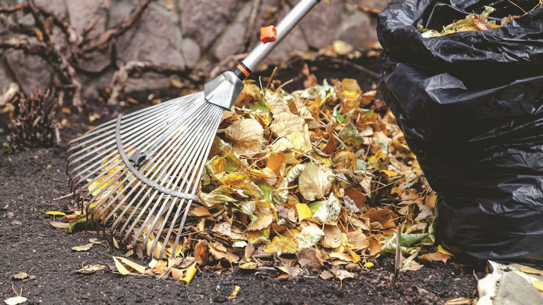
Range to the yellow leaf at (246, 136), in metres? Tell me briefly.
It's 1.37 meters away.
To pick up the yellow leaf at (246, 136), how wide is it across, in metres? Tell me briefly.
Looks like 0.07 meters.
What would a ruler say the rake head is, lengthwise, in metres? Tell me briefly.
Looks like 0.42 meters.
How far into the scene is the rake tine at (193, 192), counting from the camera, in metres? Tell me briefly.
Somewhere near 1.27 meters.
